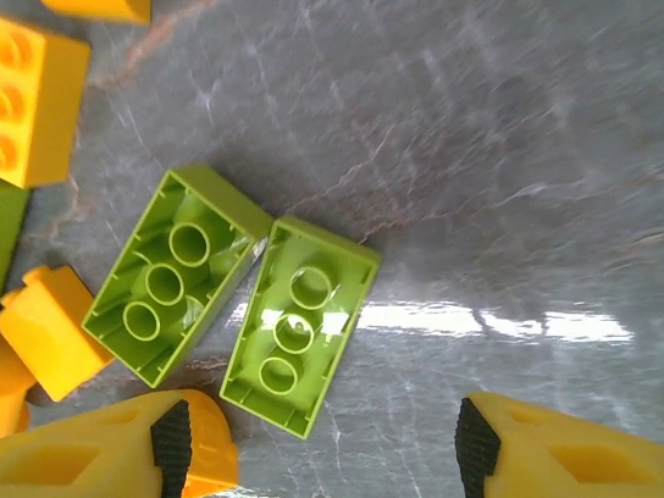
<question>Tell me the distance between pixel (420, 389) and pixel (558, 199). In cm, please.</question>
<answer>7.0 cm.</answer>
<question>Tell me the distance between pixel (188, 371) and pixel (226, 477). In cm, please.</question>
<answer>3.9 cm.</answer>
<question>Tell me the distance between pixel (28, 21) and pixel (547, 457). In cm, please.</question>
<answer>18.9 cm.</answer>
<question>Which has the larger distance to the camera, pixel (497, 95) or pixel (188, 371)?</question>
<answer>Pixel (188, 371).</answer>
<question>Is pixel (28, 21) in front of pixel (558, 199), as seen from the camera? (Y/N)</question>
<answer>N.</answer>
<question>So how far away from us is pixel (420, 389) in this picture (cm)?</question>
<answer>15.1 cm.</answer>
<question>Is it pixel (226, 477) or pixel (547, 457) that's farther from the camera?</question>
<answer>Pixel (226, 477).</answer>
